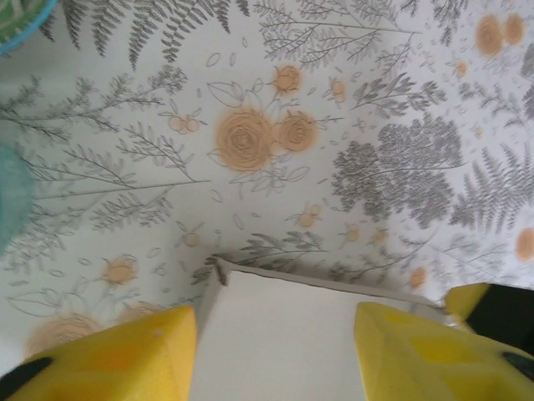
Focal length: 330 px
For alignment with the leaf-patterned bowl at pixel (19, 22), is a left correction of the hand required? Yes
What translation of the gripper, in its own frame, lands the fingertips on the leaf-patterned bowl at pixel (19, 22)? 108 mm left, 80 mm up, 86 mm forward
